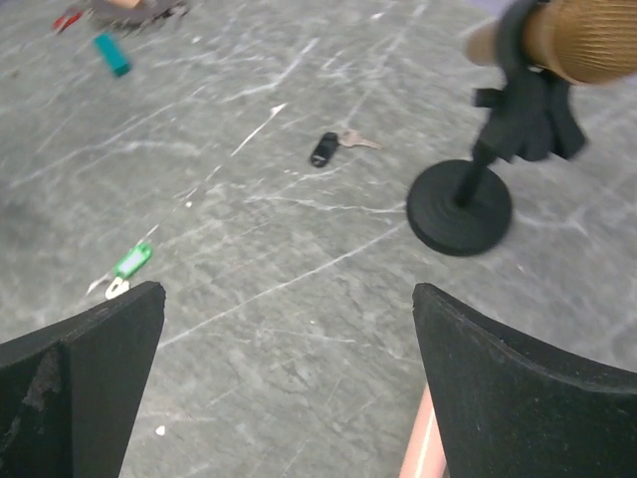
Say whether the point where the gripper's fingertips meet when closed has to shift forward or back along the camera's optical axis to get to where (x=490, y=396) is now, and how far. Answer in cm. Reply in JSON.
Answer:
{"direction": "back", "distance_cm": 6.0}

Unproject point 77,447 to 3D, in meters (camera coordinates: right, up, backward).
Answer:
(-0.052, -0.045, -0.091)

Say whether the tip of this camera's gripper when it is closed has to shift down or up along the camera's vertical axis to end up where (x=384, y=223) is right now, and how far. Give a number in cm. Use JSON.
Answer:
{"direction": "up", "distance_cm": 3.5}

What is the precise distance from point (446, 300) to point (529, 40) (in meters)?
0.190

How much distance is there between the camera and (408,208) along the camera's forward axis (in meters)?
0.471

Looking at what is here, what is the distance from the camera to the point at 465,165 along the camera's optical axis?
475 millimetres

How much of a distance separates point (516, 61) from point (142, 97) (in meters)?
0.482

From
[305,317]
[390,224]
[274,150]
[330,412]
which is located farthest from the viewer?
[274,150]

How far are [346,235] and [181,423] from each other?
253 mm

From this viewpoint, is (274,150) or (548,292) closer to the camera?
(548,292)

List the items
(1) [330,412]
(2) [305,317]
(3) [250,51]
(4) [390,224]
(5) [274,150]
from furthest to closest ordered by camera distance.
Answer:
(3) [250,51] > (5) [274,150] > (4) [390,224] > (2) [305,317] > (1) [330,412]

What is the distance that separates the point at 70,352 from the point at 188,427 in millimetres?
371

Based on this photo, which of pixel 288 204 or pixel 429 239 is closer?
pixel 429 239

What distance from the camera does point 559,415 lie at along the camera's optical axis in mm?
65

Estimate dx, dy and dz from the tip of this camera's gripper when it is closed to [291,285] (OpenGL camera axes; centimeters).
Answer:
(-1.8, -3.1, -30.9)

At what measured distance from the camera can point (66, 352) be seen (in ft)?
0.284

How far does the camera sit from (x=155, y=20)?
620 millimetres

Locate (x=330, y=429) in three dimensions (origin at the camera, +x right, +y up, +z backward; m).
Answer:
(0.011, -0.178, -0.404)

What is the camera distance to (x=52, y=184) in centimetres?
53.0

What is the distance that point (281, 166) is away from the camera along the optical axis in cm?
51.1

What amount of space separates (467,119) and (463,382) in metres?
0.468

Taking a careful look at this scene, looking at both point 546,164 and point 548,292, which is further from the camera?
point 546,164

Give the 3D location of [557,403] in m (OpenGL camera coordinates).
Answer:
(0.036, -0.025, -0.066)

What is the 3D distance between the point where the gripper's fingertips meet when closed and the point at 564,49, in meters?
0.164

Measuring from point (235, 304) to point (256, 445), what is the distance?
139 mm

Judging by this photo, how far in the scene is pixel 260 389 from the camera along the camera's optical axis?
422mm

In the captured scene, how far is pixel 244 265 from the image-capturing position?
470mm
